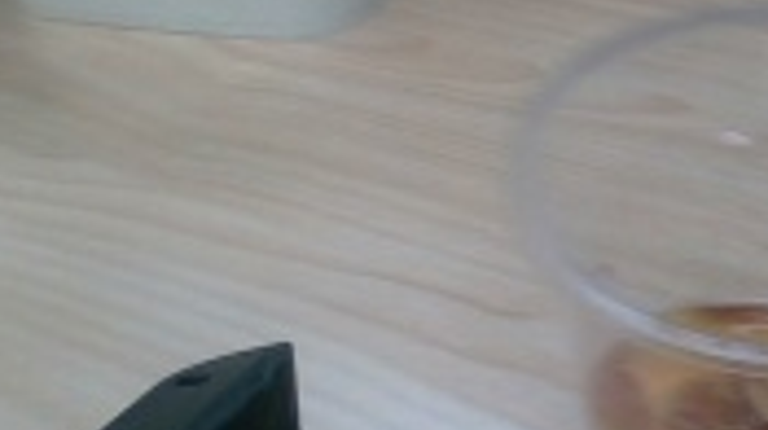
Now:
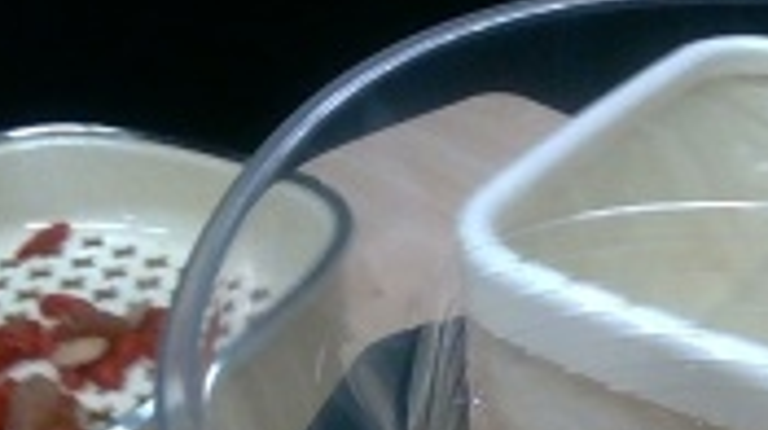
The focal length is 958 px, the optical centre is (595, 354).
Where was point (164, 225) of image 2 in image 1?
out of view
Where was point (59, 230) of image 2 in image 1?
out of view
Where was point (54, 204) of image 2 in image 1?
out of view
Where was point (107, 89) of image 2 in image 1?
out of view
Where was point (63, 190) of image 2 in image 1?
out of view
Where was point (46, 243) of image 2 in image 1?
out of view
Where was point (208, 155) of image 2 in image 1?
out of view
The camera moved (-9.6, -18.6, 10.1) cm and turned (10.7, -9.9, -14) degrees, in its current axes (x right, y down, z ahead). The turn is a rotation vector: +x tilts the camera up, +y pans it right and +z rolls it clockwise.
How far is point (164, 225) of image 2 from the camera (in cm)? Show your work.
Same point in image 1: out of view, so can't triangulate
Estimated depth ≈ 28.2 cm
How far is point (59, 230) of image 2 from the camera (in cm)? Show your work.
Same point in image 1: out of view, so can't triangulate
Estimated depth ≈ 28.1 cm
